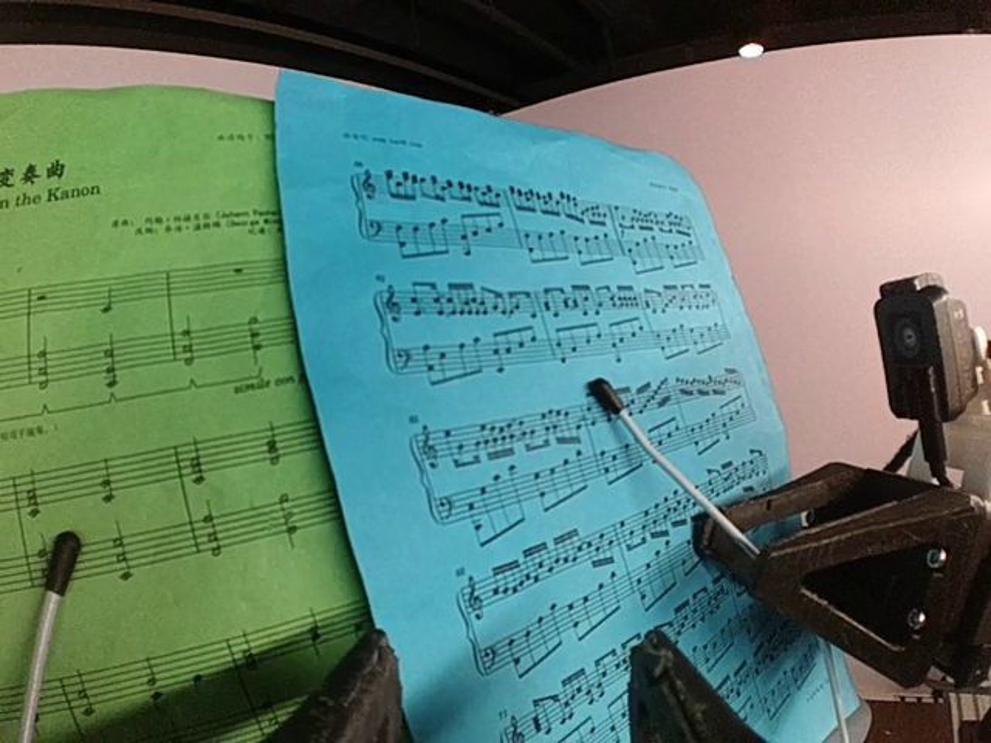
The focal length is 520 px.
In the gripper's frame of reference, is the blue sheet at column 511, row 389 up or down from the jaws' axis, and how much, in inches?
up: 1.0 inches
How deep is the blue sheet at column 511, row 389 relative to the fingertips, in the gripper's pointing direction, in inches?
roughly 2.9 inches
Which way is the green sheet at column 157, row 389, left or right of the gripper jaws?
left
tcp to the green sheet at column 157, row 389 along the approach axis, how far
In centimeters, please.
roughly 2.5 centimeters
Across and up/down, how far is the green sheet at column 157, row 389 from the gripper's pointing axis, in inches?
left: 3.1 inches / up: 1.8 inches
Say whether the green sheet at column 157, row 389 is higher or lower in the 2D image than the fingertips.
higher
